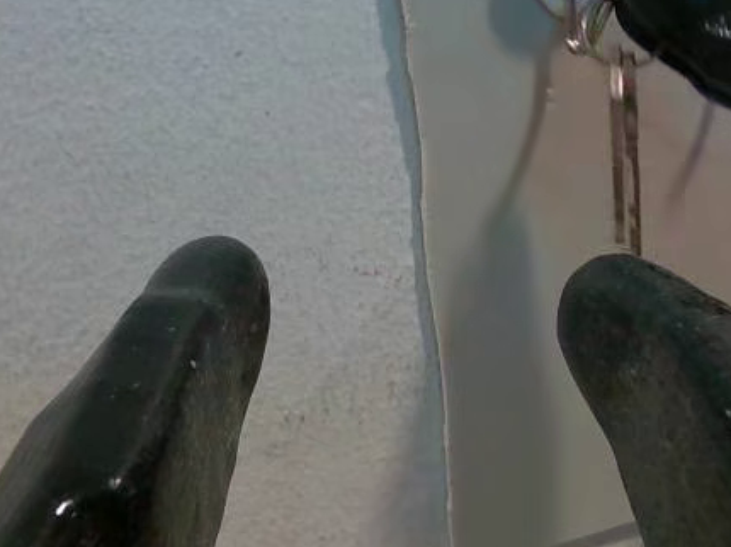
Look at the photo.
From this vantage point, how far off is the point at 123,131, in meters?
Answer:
The point at 123,131 sits about 0.185 m away.
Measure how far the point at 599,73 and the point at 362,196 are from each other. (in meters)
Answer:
Estimated: 0.085 m.
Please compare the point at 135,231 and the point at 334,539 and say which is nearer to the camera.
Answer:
That would be the point at 135,231.
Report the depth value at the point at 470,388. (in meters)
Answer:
I'd estimate 0.228 m.
